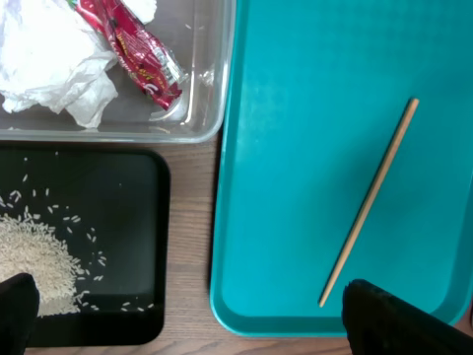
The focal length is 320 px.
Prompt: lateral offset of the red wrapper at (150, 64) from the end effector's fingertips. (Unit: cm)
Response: left by 3.5

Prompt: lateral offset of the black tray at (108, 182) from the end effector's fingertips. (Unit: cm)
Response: left by 8.1

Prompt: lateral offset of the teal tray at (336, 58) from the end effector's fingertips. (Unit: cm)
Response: right by 14.3

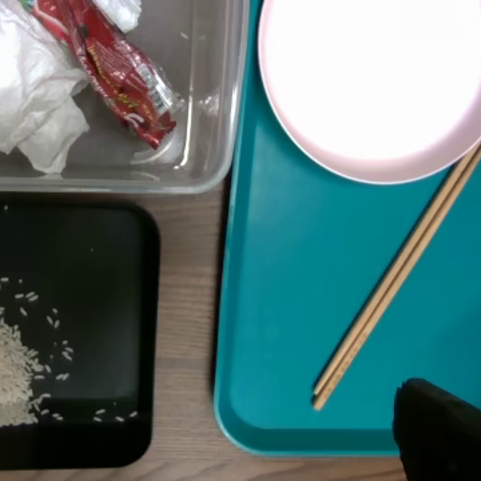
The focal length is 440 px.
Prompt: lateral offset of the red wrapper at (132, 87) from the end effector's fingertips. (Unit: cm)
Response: left by 3.5

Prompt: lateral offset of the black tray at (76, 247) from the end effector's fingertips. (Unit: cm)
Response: left by 8.1

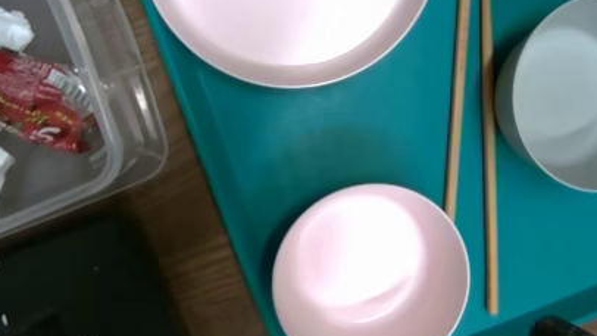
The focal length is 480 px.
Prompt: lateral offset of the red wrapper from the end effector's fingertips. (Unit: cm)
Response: left by 16.0

